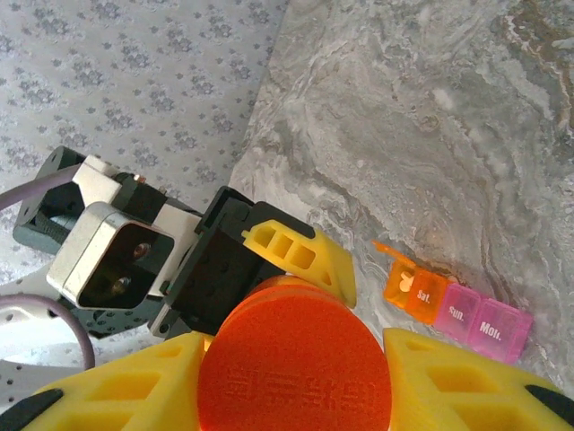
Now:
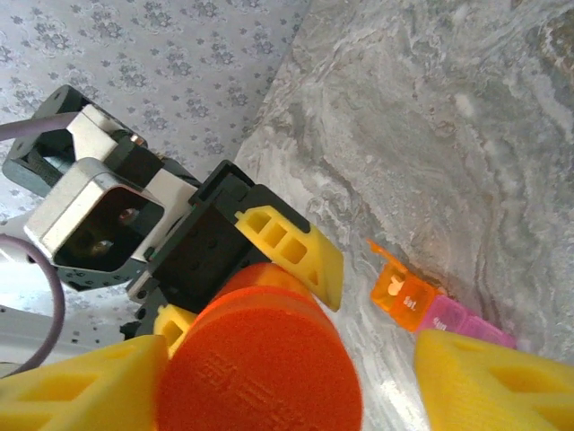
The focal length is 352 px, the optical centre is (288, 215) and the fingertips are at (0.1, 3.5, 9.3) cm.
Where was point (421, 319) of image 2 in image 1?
[438, 310]
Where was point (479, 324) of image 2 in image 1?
[495, 306]
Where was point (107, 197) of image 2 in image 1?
[120, 235]
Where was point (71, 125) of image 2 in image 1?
[75, 176]
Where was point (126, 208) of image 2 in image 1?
[139, 244]
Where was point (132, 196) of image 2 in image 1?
[143, 231]
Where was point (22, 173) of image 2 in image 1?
[32, 236]
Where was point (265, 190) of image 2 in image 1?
[266, 206]
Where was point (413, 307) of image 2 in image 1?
[427, 300]
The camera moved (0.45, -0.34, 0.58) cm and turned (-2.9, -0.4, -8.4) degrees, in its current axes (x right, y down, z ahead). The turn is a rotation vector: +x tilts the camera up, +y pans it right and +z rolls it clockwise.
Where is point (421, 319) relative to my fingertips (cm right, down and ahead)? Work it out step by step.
Match in image 1: (438, 310)
Lens distortion: small
Without the rotation = (438, 310) rotated by (2.9, 0.4, 8.4) degrees = (425, 312)
Disparity in y = 312 - 319 = -7 px, too small to triangulate
Depth ~ 27.2 cm
Right of the camera = (x - centre x) * depth / focal length = (421 - 288) * 27.2 / 352 = 10.3 cm
Down from the camera = (y - centre y) * depth / focal length = (319 - 215) * 27.2 / 352 = 8.0 cm
From the fingertips = (right, down, depth) - fingertips = (10.3, 8.0, 27.2) - (0.1, 3.5, 9.3) = (10.2, 4.5, 17.9) cm
If I closed now, would that point be between the fingertips? no
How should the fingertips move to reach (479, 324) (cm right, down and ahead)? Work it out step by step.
Match in image 1: (495, 306)
Lens distortion: small
Without the rotation = (495, 306) rotated by (2.9, 0.4, 8.4) degrees = (481, 317)
Disparity in y = 317 - 324 = -7 px, too small to triangulate
Depth ~ 23.9 cm
Right of the camera ~ 13.2 cm
Down from the camera ~ 7.5 cm
From the fingertips = (right, down, depth) - fingertips = (13.2, 7.5, 23.9) - (0.1, 3.5, 9.3) = (13.1, 4.0, 14.6) cm
If I closed now, would that point be between the fingertips? no
